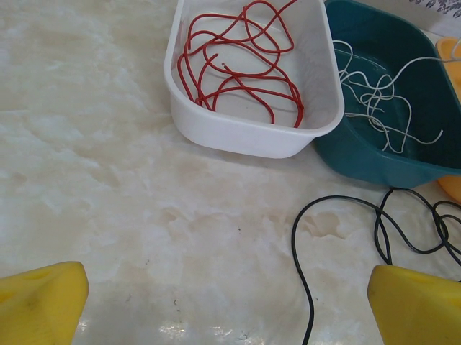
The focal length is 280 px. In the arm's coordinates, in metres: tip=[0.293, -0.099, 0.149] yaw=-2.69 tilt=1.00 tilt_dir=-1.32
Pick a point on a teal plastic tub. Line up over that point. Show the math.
Teal plastic tub: pixel (385, 41)
Spot straight below the gripper: (171, 308)
Offset right in the image ≈ 0.257 m
Offset up in the image ≈ 0.345 m
Image right, in the arm's axes = (cos(yaw), sin(yaw)) = (cos(-2.69), sin(-2.69)) = (-0.900, -0.436)
Image up, in the arm's axes = (-sin(yaw), cos(yaw)) = (0.436, -0.900)
Move = offset right × image right + offset up × image up = 0.257 × (-0.900, -0.436) + 0.345 × (0.436, -0.900) = (-0.081, -0.423) m
Goal = tip + move = (0.293, -0.099) + (-0.081, -0.423) = (0.212, -0.522) m
Length of the move = √((-0.081)² + (-0.423)²) = 0.431 m
Lined up to begin with (within 0.02 m)? 0.431 ≥ 0.02, so no
